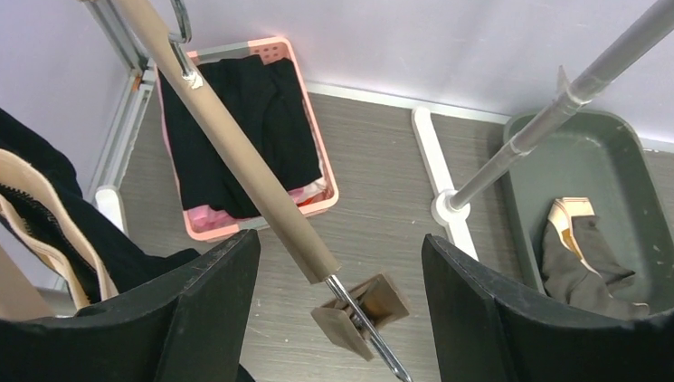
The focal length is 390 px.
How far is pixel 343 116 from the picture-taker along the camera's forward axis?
696 millimetres

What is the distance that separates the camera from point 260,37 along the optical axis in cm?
63.7

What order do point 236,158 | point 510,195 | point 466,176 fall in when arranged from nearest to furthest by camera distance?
point 236,158 → point 510,195 → point 466,176

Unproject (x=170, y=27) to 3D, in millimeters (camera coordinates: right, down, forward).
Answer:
(-273, -268, 645)

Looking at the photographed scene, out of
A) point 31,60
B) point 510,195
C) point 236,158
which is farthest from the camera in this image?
point 510,195

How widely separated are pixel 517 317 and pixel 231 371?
0.278 ft

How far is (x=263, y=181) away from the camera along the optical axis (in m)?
0.15

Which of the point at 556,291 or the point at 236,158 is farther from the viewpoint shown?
the point at 556,291

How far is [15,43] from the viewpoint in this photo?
46.3 centimetres

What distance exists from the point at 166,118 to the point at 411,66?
1.287ft

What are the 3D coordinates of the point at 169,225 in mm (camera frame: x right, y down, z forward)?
(-256, 53, 601)

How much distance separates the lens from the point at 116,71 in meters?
0.68

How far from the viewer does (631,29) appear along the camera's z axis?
25.2 centimetres

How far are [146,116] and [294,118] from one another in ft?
0.89

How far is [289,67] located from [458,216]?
356 millimetres

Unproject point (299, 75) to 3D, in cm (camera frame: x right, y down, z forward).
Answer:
(-5.8, -18.1, 61.6)

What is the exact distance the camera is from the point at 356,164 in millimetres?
668

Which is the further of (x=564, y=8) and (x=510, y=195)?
(x=510, y=195)

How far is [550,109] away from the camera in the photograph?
0.34 m

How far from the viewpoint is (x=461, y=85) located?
27.04 inches

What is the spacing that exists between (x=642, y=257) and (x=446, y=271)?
0.73 meters

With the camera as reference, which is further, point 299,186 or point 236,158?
point 299,186

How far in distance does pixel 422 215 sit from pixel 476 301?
0.57 m
